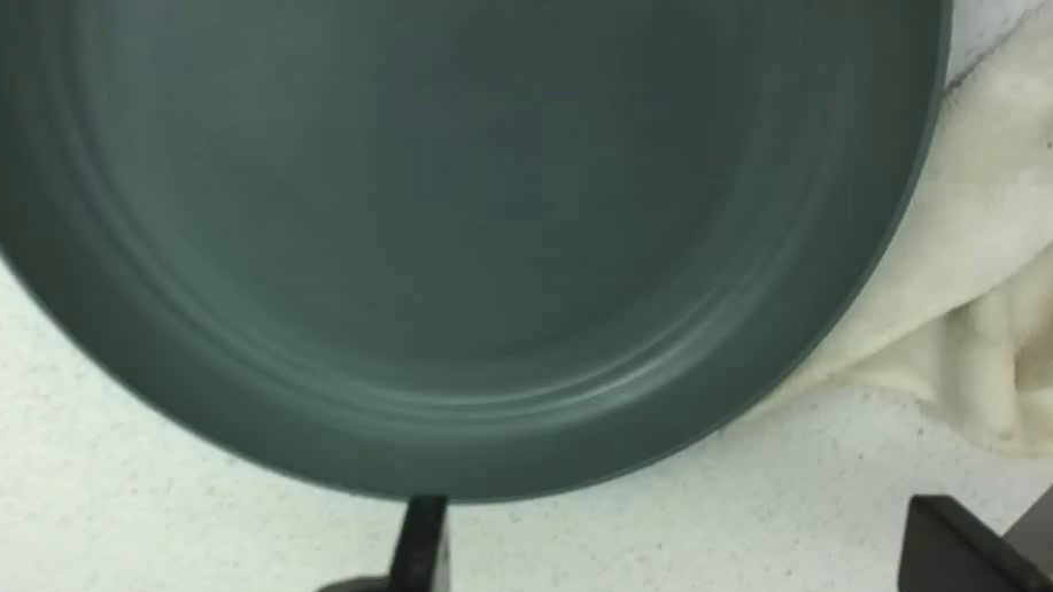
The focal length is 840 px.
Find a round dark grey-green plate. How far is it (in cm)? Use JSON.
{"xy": [451, 239], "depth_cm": 26.4}
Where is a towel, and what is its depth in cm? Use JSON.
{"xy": [1043, 313], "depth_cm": 28.6}
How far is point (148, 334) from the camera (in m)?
0.28
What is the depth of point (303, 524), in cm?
35.1
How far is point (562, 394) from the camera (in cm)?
29.8
